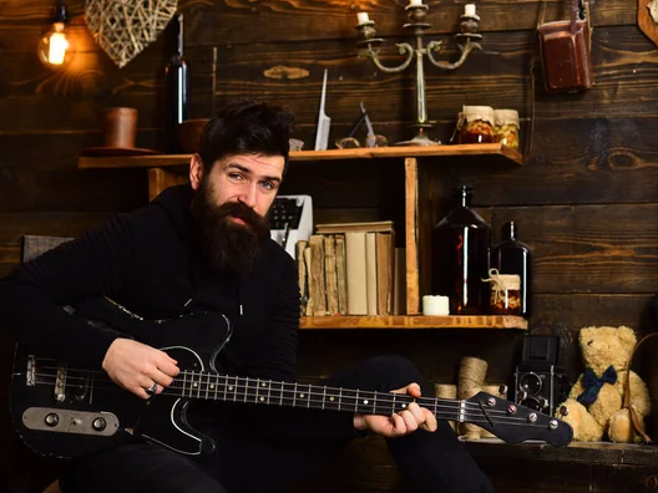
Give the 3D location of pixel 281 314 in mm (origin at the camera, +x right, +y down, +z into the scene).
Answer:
(-110, 156, 2615)

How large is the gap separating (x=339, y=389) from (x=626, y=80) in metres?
1.40

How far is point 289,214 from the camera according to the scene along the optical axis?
3238 millimetres

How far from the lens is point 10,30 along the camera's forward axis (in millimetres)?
3616

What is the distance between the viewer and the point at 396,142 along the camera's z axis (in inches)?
129

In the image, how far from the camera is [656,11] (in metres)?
3.09

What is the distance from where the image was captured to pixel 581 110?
3158mm

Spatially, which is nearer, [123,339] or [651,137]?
[123,339]

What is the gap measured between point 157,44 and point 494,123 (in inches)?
43.5

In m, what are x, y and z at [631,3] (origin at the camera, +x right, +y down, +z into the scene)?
(0.83, -0.67, 3.14)

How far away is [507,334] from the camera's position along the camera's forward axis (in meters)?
3.19

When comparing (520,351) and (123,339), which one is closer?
(123,339)

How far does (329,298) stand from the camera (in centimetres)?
310

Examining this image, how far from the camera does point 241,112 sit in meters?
2.51

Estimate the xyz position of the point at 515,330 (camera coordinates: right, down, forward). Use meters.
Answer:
(0.52, 0.24, 3.18)

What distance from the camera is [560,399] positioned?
2.99m

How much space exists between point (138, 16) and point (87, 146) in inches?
17.0

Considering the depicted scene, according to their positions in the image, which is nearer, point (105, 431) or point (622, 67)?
point (105, 431)

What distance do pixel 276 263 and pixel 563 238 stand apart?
37.3 inches

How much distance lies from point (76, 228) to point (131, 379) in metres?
1.40

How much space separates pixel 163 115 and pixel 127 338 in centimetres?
129
